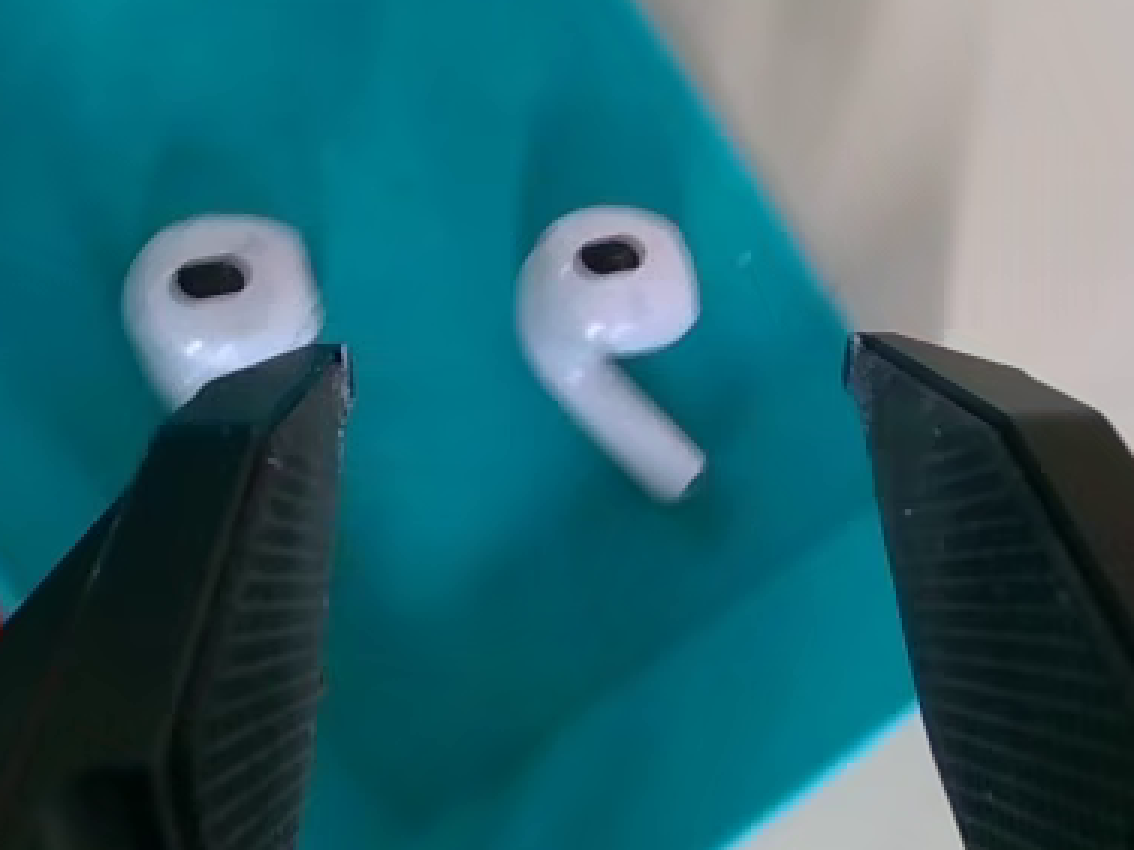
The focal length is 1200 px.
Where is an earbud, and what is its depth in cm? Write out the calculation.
Location: (607, 293)
Opposite edges: (604, 206), (613, 459)
Span in the image = sqrt((613 - 604)^2 + (459 - 206)^2) = 253 px
Physical span ≈ 3.0 cm
Depth = focal length * physical span / span in the image = 1200 * 3.0 / 253 = 14.2 cm
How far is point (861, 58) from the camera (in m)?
0.15
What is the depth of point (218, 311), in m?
0.13
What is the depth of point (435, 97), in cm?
14.0
